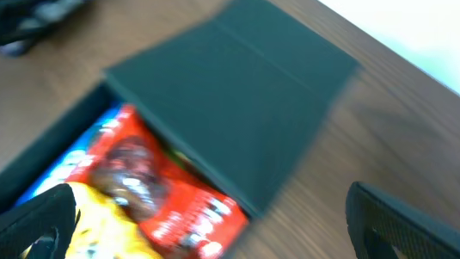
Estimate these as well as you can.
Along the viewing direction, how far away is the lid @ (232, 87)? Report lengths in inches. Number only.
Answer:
13
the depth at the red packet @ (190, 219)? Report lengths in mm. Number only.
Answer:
245
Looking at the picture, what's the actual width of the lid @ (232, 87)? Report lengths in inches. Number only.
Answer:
8
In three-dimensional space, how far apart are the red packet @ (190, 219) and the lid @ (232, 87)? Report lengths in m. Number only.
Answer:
0.15
